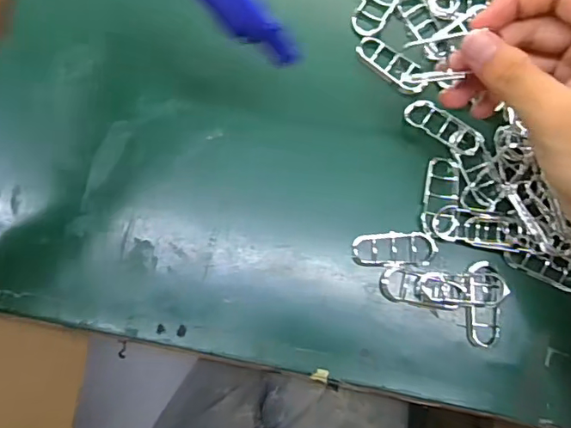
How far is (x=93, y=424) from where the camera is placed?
0.631 meters

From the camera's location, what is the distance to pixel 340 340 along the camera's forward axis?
32.6 centimetres

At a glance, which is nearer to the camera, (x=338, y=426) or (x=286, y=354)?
(x=286, y=354)

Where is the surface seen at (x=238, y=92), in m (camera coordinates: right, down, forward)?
(-0.032, -0.083, 0.350)

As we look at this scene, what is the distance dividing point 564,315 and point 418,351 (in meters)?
0.097

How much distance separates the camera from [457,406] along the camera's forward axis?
1.049 feet

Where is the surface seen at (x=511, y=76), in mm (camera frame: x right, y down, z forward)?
(104, -63, 236)

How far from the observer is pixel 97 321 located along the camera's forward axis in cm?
33.1

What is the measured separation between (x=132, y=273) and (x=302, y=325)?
113 mm

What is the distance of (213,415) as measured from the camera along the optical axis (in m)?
0.505

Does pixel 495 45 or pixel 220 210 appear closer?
pixel 495 45

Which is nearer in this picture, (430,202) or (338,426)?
(430,202)

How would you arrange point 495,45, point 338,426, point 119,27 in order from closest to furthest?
point 495,45 → point 119,27 → point 338,426

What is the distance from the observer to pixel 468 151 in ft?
1.103

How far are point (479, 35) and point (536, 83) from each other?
0.112 feet

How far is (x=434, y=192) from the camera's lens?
1.102ft

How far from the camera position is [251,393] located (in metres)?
0.525

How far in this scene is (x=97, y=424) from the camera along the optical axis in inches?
24.87

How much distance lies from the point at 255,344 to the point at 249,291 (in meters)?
0.033

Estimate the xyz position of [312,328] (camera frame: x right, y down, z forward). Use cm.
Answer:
(1.7, 7.3, 32.8)

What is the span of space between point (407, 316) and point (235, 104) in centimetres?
18.0

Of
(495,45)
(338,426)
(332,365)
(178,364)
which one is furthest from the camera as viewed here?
(178,364)

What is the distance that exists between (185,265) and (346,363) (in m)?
0.120
